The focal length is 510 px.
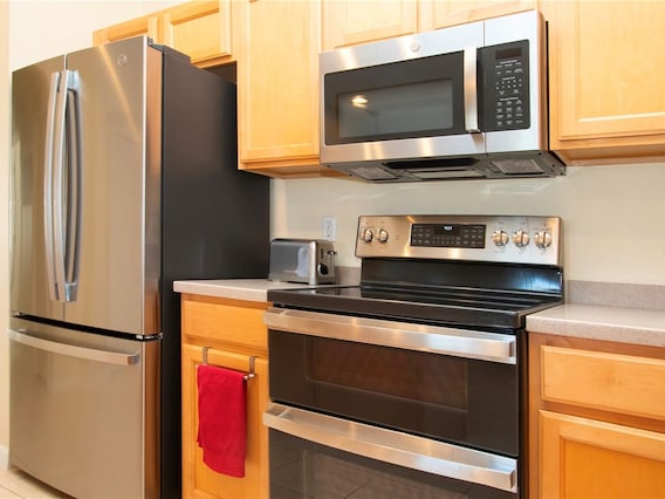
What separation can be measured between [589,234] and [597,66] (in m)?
0.55

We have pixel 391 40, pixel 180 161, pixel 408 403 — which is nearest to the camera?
pixel 408 403

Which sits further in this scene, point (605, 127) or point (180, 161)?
point (180, 161)

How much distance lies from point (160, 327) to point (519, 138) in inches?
55.1

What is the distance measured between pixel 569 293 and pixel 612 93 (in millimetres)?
657

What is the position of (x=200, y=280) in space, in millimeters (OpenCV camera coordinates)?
(-534, 126, 2052)

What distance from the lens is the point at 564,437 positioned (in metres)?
1.20

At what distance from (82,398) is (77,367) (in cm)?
12

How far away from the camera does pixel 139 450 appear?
5.99ft

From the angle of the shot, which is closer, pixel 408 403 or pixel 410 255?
pixel 408 403

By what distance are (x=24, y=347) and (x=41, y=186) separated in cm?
71

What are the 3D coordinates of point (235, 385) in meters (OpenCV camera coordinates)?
(-0.33, 0.47, 1.73)

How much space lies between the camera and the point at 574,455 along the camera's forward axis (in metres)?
1.20

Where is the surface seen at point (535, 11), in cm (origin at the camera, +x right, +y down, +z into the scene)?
(58, -68, 145)

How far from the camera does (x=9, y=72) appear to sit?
2380 millimetres

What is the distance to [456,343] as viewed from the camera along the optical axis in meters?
1.28

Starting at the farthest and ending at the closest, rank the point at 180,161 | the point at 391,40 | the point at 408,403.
the point at 180,161, the point at 391,40, the point at 408,403

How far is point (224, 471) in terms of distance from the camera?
174 centimetres

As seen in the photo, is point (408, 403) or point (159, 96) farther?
point (159, 96)

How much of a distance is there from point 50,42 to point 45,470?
6.61ft

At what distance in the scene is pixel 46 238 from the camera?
2055 mm

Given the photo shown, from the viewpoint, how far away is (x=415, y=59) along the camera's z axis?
163cm

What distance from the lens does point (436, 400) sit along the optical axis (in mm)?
1326
